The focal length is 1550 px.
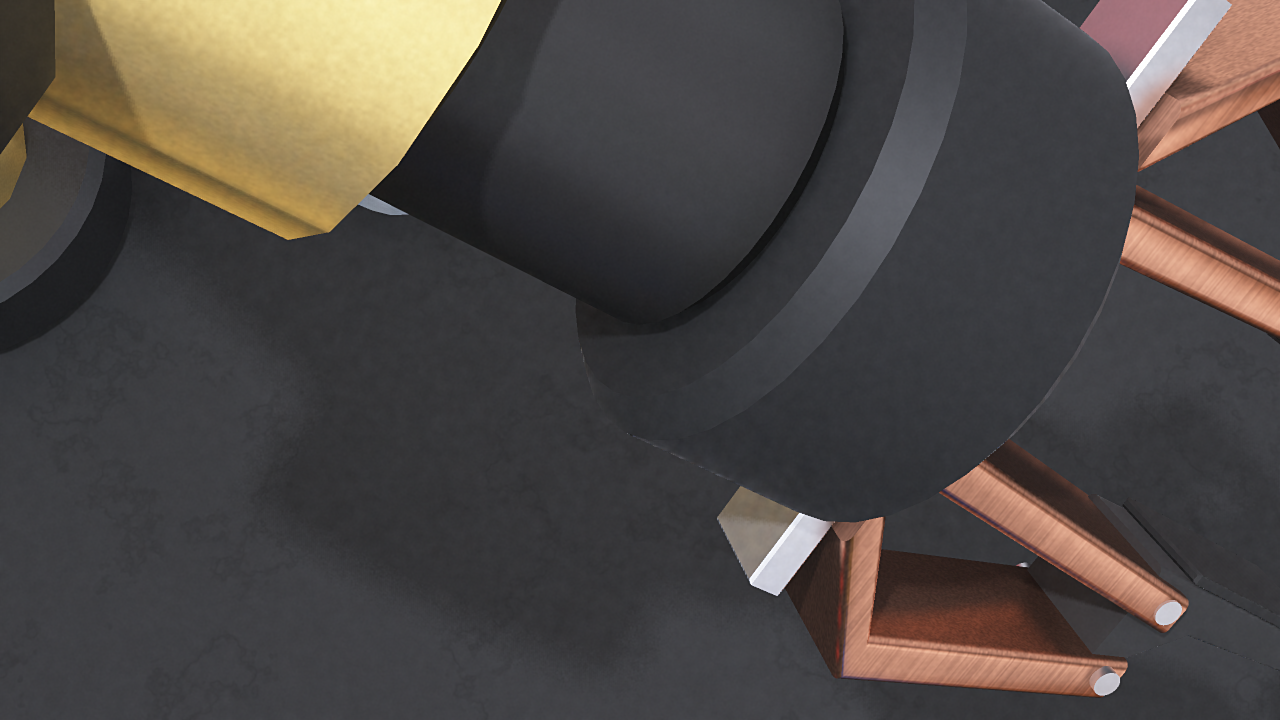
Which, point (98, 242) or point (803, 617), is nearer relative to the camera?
point (803, 617)

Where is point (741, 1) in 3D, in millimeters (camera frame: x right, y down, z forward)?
(11, -40, 172)

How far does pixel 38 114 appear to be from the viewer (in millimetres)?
162

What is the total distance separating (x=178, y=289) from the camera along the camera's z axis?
1.696 feet

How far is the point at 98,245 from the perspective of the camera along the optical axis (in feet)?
1.658

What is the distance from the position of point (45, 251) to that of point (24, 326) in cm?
3.0

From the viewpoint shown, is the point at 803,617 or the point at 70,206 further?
the point at 70,206

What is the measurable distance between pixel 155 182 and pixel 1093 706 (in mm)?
350

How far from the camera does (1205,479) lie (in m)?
0.491

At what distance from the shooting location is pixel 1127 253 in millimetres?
205

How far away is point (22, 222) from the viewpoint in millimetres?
487

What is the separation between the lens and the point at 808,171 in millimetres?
178

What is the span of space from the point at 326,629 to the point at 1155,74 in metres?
0.341

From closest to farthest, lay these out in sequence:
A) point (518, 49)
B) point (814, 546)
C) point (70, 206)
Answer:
1. point (518, 49)
2. point (814, 546)
3. point (70, 206)

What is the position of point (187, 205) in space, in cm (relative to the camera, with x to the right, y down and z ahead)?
(-15.4, -5.3, 52.8)

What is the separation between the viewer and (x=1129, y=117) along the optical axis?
18.8 cm

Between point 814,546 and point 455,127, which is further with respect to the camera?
point 814,546

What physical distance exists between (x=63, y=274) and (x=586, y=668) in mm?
208

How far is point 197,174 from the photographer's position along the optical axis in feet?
0.532

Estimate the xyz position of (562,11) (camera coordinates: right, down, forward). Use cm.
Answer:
(-0.8, -3.6, 16.0)

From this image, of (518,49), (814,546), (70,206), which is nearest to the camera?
(518,49)

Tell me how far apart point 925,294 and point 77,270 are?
1.286ft

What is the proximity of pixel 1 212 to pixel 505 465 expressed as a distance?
0.582 ft
